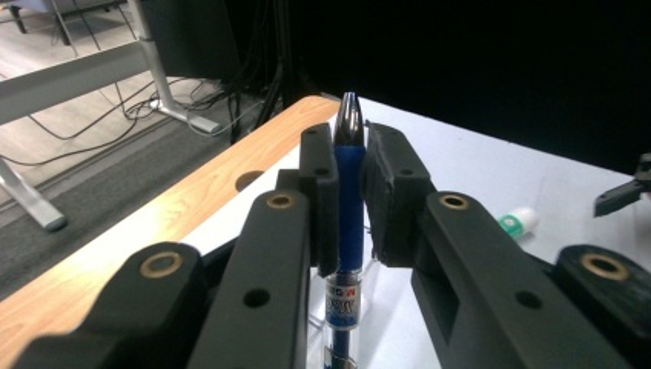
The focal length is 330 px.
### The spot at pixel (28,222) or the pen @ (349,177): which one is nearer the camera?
the pen @ (349,177)

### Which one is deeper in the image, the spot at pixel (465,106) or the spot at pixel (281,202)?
the spot at pixel (465,106)

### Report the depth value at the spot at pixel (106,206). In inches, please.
49.9 inches

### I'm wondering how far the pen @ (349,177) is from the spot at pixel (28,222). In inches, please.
61.0 inches

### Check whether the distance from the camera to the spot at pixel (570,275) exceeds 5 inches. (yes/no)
no

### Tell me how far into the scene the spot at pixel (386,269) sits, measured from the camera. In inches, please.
12.4 inches

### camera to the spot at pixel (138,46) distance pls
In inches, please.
60.4 inches

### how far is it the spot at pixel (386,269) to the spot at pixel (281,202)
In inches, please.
10.0 inches

